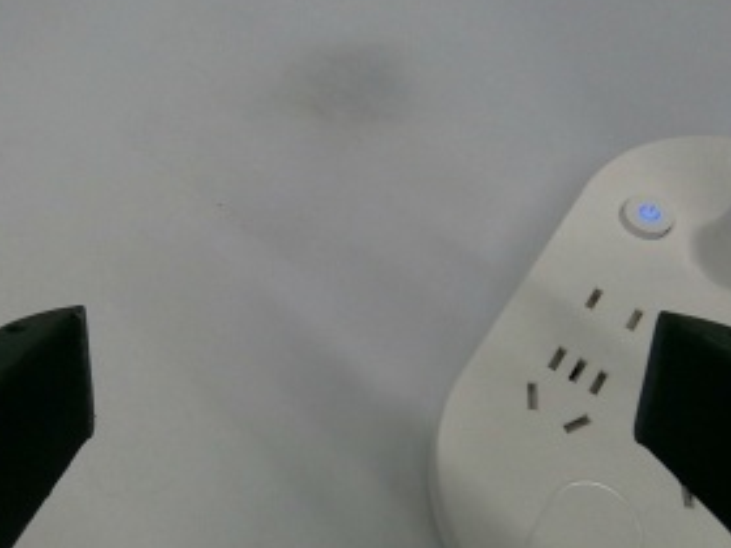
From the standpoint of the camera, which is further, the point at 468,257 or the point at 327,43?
the point at 327,43

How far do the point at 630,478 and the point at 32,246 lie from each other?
9.36 inches

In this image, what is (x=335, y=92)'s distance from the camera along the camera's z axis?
0.266 m

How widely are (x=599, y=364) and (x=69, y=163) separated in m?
0.235

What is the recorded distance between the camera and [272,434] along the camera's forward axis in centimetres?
19.4

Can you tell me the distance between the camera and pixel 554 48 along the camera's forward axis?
271 millimetres

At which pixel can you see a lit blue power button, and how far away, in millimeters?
(648, 212), 196 millimeters

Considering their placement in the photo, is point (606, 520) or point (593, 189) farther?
point (593, 189)

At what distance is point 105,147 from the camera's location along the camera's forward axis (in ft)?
0.843

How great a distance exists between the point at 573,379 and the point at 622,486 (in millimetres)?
30

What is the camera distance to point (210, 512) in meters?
0.183

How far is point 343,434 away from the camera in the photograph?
0.194 meters

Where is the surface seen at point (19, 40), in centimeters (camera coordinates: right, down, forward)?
(-19.1, -13.0, 29.5)

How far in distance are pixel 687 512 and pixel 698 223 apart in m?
0.092

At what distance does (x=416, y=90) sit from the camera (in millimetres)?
263

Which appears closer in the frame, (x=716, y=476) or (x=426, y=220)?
(x=716, y=476)

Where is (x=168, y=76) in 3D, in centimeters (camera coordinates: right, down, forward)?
(-9.9, -9.9, 27.6)

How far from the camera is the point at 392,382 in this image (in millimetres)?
202
